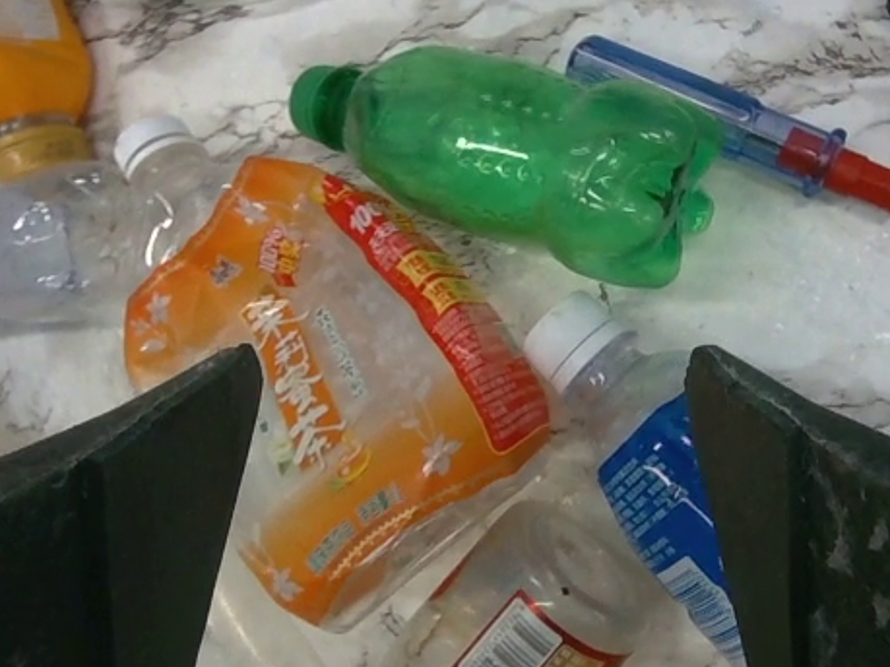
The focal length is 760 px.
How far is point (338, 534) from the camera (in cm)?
22.5
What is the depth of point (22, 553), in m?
0.08
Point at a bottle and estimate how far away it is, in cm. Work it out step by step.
Pixel: (489, 144)
Edges: (473, 231), (532, 66)
Size in the image = sqrt((532 - 473)^2 + (231 - 66)^2) = 175 px
Physical size ≈ 5.4 cm
Distance from the camera = focal length * physical size / size in the image = 760 * 5.4 / 175 = 23.5 cm
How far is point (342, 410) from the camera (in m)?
0.24
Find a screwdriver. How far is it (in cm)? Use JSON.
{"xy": [809, 156], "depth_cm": 23.8}
